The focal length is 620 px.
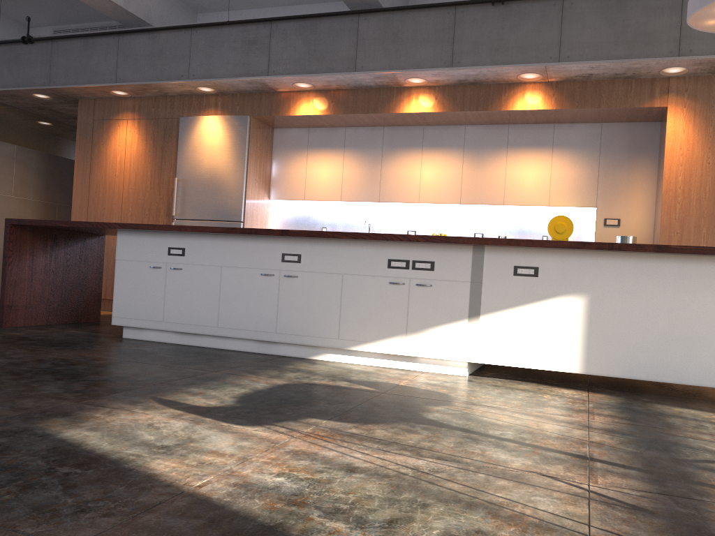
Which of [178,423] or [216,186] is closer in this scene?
[178,423]

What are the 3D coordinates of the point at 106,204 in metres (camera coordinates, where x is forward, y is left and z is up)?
(7.86, 3.53, 0.98)

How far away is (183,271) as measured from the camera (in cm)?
499

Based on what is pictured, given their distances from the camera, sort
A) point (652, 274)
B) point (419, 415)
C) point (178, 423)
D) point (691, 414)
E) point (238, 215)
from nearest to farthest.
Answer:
point (178, 423) < point (419, 415) < point (691, 414) < point (652, 274) < point (238, 215)

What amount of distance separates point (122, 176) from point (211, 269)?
3675 millimetres

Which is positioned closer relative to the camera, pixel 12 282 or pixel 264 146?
pixel 12 282

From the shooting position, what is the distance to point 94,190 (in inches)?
312

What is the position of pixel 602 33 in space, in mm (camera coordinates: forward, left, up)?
(5557, -1967, 2227)

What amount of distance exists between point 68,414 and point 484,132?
5463mm

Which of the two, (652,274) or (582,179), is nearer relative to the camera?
(652,274)

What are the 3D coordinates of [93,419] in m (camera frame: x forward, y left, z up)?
(2.51, 1.18, -0.56)

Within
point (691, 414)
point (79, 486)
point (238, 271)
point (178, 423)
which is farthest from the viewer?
point (238, 271)

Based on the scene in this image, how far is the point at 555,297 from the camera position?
409cm

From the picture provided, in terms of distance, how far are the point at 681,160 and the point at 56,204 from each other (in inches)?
328

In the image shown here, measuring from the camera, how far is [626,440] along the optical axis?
8.98 ft

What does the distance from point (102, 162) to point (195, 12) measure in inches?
91.1

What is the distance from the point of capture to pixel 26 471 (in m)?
1.85

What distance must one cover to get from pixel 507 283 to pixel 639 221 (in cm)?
293

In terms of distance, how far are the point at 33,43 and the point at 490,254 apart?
261 inches

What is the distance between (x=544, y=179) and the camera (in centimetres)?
671

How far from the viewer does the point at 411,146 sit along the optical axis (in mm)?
7178

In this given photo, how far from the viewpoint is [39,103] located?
8.39 metres

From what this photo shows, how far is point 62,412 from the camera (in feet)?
8.49
